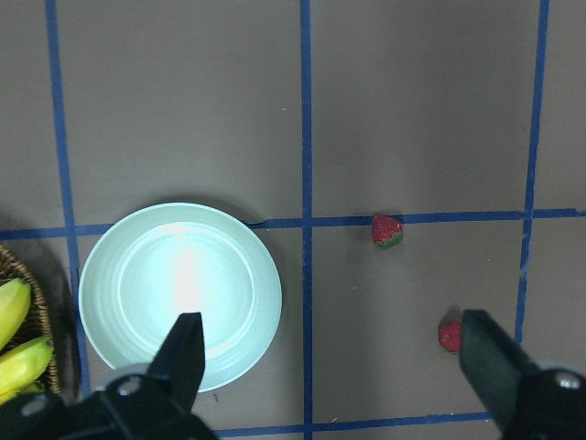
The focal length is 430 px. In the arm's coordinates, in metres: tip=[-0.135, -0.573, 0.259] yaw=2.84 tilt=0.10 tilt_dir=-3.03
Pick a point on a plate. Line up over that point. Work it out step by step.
Plate: at (174, 258)
Spot straight below the gripper: (291, 210)
Offset right in the image ≈ -0.121 m
Offset up in the image ≈ -0.046 m
Image right, in the arm's axes = (cos(yaw), sin(yaw)) = (cos(2.84), sin(2.84)) = (-0.955, 0.297)
Image up, in the arm's axes = (-sin(yaw), cos(yaw)) = (-0.297, -0.955)
Move = offset right × image right + offset up × image up = -0.121 × (-0.955, 0.297) + (-0.046) × (-0.297, -0.955) = (0.129, 0.008) m
Goal = tip + move = (-0.135, -0.573) + (0.129, 0.008) = (-0.006, -0.565) m
Distance to move = √(0.129² + 0.008²) = 0.129 m
Lined up before moving (within 0.02 m)? 0.129 ≥ 0.02, so no
